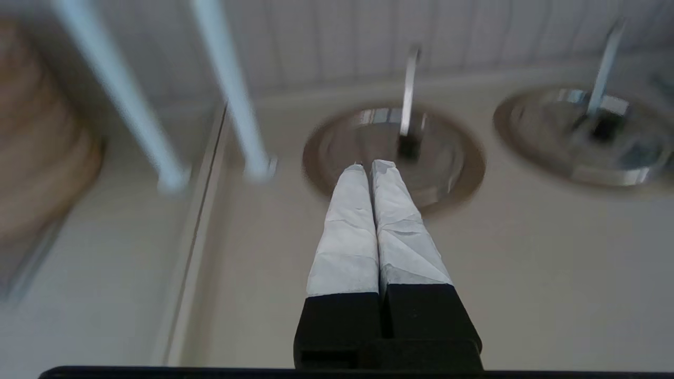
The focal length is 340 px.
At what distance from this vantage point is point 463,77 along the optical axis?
28.77 inches

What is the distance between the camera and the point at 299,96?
0.739 meters
